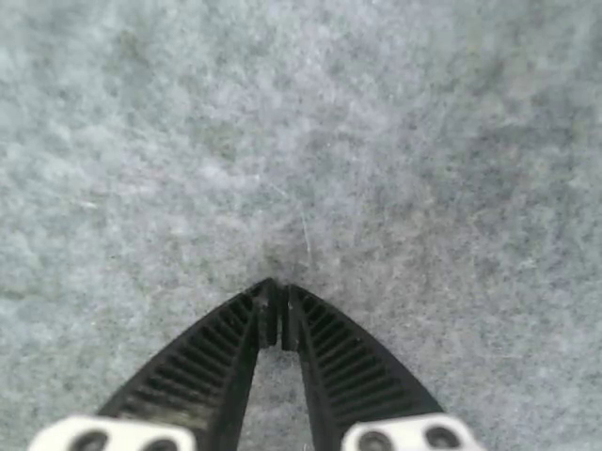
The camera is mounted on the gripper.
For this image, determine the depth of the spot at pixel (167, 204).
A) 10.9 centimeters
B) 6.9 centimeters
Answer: A
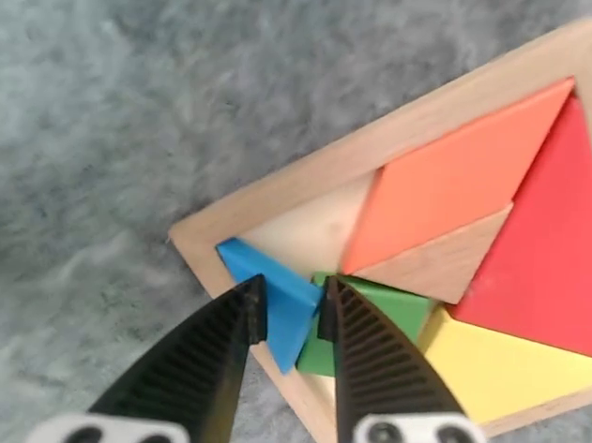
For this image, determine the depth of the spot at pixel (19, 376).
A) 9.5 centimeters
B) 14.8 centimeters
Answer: B
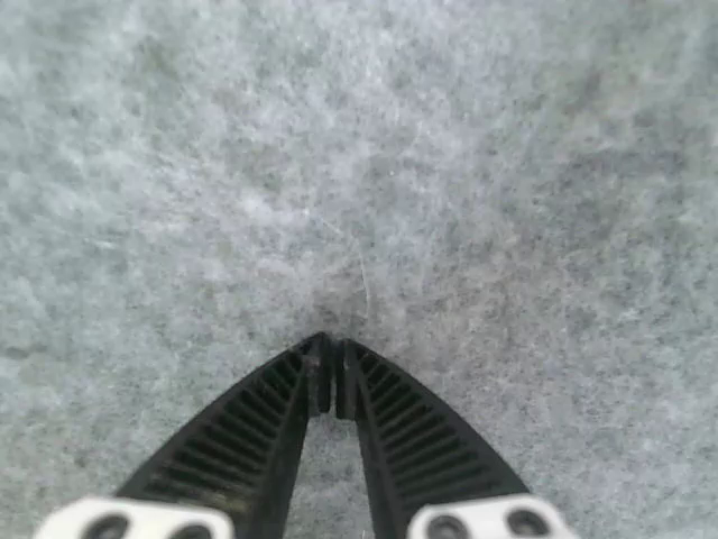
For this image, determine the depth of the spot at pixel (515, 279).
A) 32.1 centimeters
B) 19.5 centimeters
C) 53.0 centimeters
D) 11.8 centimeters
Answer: D
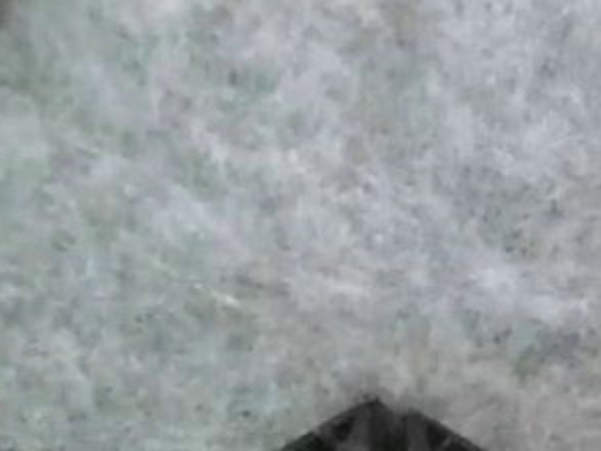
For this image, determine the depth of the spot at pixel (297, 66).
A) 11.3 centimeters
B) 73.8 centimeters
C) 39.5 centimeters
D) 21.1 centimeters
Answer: A
